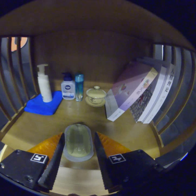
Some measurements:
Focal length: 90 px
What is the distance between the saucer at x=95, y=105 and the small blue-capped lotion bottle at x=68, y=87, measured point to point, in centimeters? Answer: about 14.0cm
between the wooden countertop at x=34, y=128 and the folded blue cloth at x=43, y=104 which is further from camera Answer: the folded blue cloth
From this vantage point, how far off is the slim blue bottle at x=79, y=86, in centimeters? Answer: about 34.3cm
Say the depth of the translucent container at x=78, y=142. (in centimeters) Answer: about 16.3cm
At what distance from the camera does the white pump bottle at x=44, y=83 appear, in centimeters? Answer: about 28.3cm
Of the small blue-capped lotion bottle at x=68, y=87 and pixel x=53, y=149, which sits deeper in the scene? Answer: the small blue-capped lotion bottle at x=68, y=87
